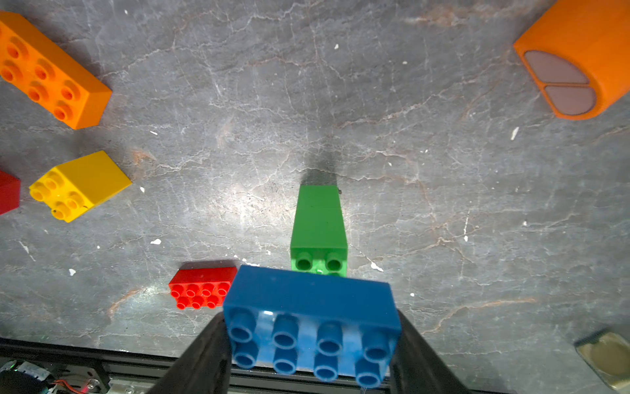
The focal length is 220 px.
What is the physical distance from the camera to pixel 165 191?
19.5 cm

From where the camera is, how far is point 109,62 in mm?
153

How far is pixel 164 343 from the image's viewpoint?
290mm

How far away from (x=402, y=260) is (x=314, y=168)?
0.124 metres

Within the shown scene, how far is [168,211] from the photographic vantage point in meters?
0.204

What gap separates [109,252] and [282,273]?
0.240 m

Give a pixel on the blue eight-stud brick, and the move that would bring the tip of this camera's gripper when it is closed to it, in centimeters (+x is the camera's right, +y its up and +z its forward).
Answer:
(312, 307), offset (0.1, 1.4, -1.6)

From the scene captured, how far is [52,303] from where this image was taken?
0.265 m

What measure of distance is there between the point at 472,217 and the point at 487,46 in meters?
0.123

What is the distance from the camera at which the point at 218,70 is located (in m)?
0.153

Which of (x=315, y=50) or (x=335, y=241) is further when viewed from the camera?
(x=315, y=50)

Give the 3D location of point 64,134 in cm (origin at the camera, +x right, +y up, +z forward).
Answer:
(-19.6, 4.6, 17.7)

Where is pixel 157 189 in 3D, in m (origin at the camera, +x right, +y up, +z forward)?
(-0.134, 0.006, 0.195)

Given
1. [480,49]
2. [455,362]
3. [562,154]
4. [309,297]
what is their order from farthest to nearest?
[455,362]
[562,154]
[480,49]
[309,297]

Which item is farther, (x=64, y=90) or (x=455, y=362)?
(x=455, y=362)

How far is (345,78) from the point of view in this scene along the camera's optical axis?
152 millimetres

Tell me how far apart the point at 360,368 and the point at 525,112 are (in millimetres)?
193

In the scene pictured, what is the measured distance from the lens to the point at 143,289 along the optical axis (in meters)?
0.249
